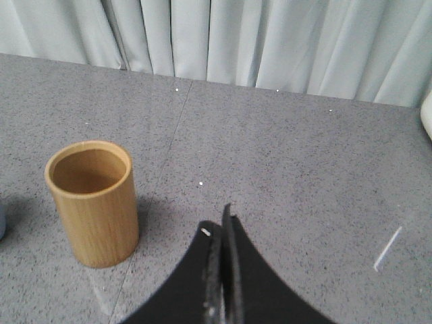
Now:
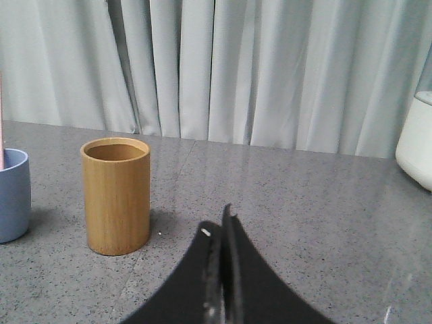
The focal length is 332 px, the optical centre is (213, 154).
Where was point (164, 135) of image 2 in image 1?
[155, 73]
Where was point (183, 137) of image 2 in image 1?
[178, 75]
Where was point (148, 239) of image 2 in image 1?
[138, 243]
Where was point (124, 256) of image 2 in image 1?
[112, 269]
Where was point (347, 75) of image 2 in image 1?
[382, 8]
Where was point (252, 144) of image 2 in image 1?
[258, 86]
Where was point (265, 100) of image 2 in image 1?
[277, 36]
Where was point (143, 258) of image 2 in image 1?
[132, 270]
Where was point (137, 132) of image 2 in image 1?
[124, 68]
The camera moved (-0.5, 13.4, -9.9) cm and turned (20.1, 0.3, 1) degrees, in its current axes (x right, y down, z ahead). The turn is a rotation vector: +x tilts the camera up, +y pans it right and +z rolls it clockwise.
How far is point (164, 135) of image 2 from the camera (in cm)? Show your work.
Match in image 1: (155, 73)
Lens distortion: small
Corrected for the turn = (155, 73) rotated by (-20.1, -0.3, -1) degrees = (154, 192)
Shift in y = 192 - 135 = 57 px
Pixels from centre = 192 - 154 = 38 px
Depth = (focal length × move down - pixels from centre × move ahead) / shift = (332 × 13.4 - 38 × (-9.9)) / 57 = (4448.8 - (-376.2)) / 57 = 4825 / 57 = 84.6 cm
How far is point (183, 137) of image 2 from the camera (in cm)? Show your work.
Match in image 1: (178, 75)
Lens distortion: small
Corrected for the turn = (178, 75) rotated by (-20.1, -0.3, -1) degrees = (177, 194)
Shift in y = 194 - 137 = 57 px
Pixels from centre = 194 - 154 = 40 px
Depth = (focal length × move down - pixels from centre × move ahead) / shift = (332 × 13.4 - 40 × (-9.9)) / 57 = (4448.8 - (-396)) / 57 = 4844.8 / 57 = 85.0 cm
